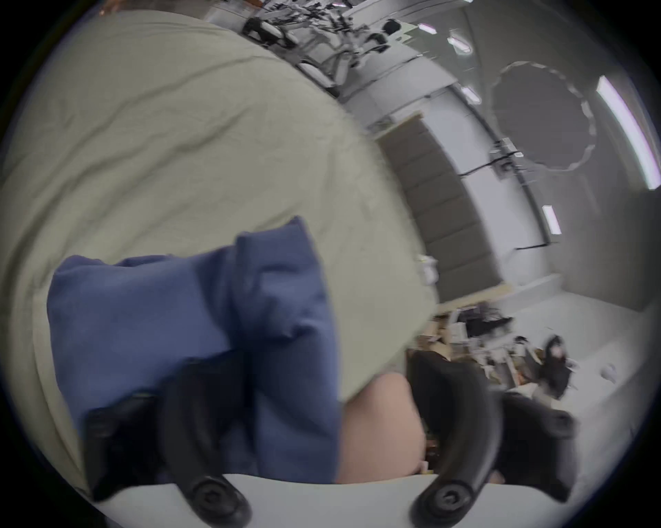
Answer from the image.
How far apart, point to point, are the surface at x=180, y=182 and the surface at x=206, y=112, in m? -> 0.134 m
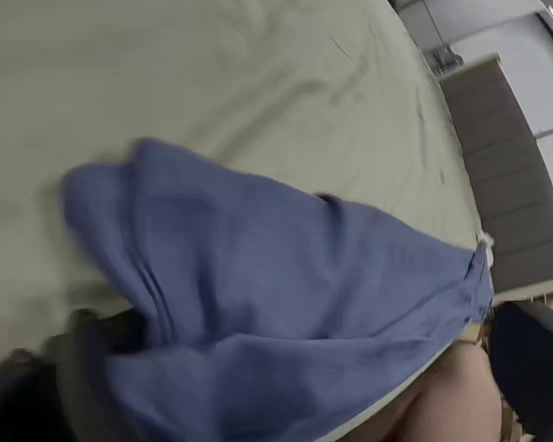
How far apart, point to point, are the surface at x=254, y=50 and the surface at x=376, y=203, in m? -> 0.182 m
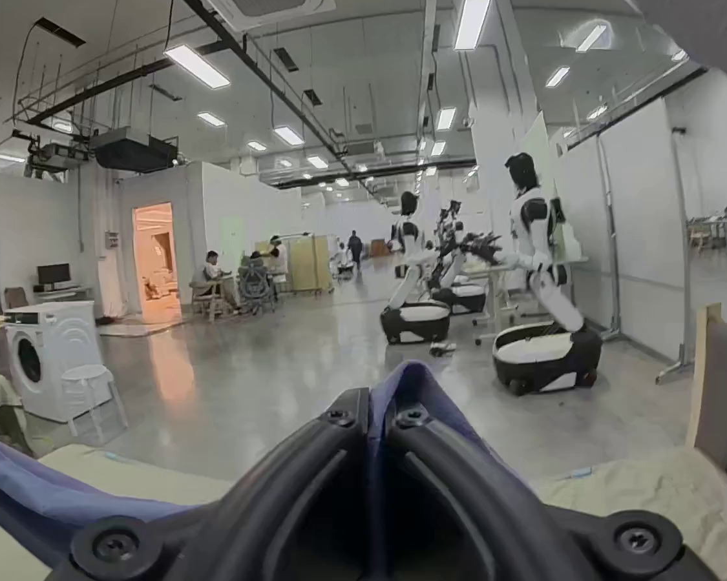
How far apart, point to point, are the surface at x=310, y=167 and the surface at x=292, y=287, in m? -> 2.815 m
